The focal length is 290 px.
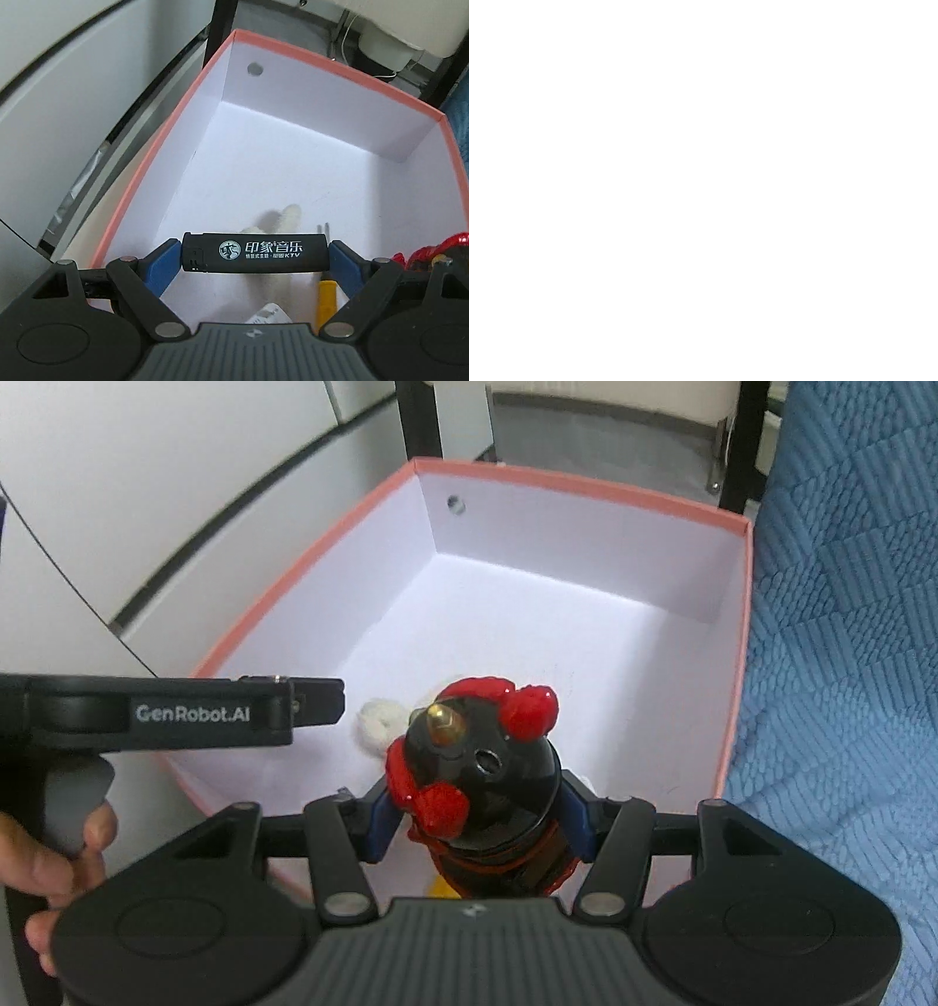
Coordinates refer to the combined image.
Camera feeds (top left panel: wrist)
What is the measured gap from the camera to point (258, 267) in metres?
0.13

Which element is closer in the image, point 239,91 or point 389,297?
point 389,297

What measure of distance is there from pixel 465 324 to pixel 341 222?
0.29m

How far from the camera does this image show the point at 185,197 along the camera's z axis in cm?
30.9

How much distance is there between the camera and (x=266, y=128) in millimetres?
383

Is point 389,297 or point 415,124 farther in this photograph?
point 415,124

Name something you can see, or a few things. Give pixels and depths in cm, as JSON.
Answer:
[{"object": "lighter", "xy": [256, 253], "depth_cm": 13.6}, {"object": "box", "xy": [459, 183], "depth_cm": 25.0}]

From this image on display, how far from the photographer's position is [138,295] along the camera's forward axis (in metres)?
0.08

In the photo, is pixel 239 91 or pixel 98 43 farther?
pixel 239 91

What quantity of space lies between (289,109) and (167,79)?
34.8cm

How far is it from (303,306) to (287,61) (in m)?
0.28

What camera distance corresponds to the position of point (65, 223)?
0.41m

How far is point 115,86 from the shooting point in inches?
15.54

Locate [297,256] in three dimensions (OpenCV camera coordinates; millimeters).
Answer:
(30, 33, 135)

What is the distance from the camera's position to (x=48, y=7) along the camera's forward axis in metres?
0.19

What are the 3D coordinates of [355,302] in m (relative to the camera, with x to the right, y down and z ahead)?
(0.033, 0.032, 0.070)

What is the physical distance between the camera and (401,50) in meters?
1.08

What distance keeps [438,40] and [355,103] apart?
149 mm
